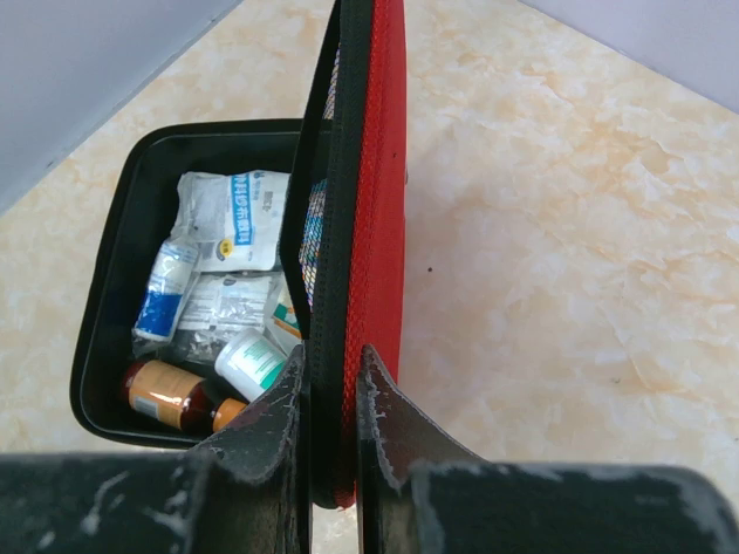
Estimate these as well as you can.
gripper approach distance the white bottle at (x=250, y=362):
12.0 cm
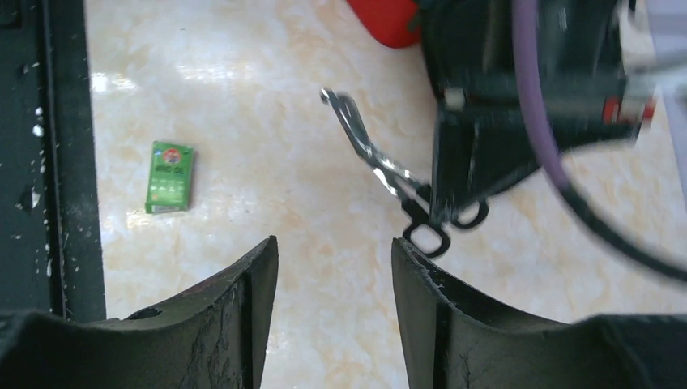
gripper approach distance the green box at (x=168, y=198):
12.5 cm
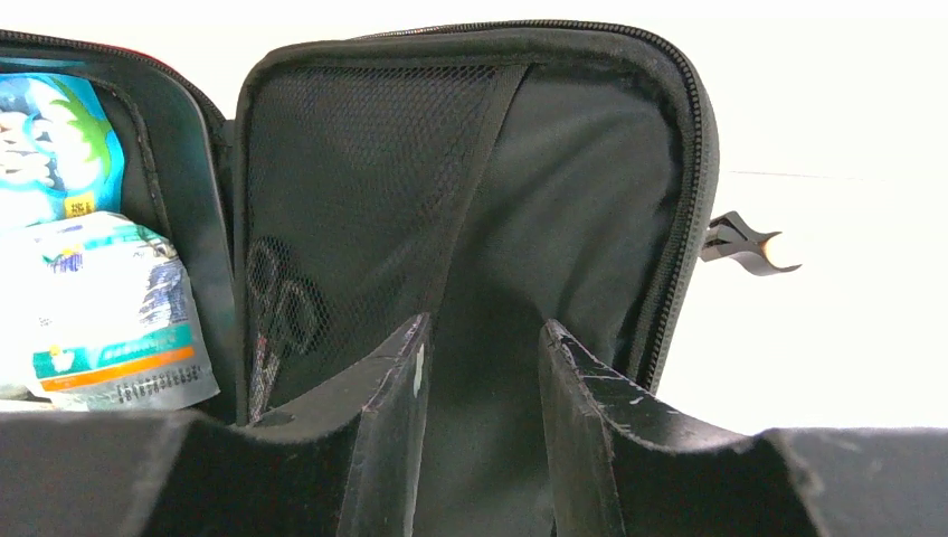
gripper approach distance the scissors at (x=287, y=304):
5.0 cm
